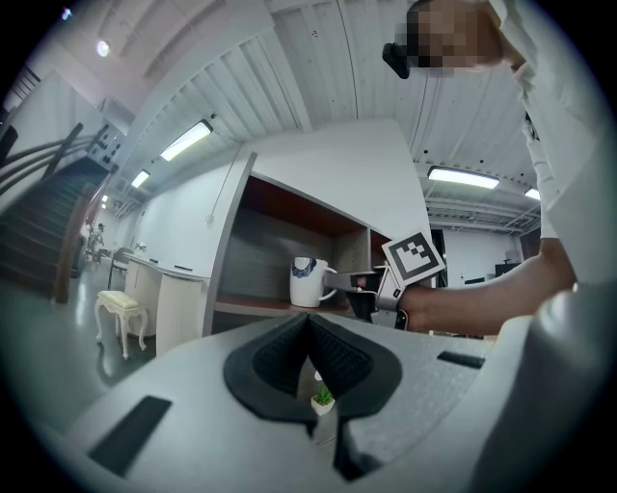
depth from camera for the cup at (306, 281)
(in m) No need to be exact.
0.28

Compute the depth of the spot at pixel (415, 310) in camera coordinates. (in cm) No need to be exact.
17

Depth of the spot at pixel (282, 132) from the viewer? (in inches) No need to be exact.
61

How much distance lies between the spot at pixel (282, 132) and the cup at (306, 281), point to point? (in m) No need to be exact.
2.00

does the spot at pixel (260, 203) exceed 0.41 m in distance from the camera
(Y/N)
N

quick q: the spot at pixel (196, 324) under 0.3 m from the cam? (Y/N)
N

